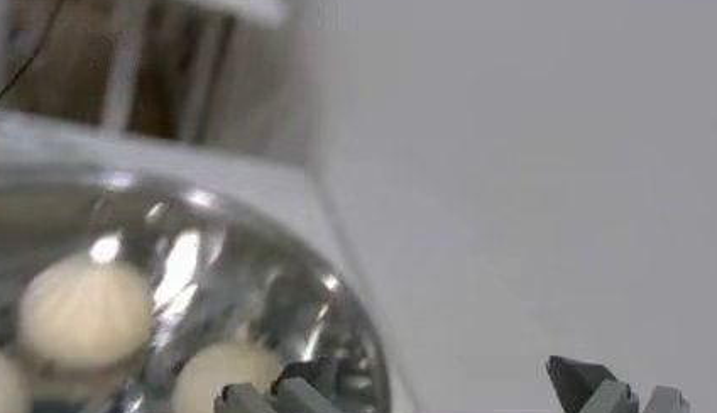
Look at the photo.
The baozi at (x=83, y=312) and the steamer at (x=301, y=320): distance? 136mm
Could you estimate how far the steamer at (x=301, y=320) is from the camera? 399mm
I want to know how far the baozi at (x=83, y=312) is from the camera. 342mm
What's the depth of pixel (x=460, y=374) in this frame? 569mm
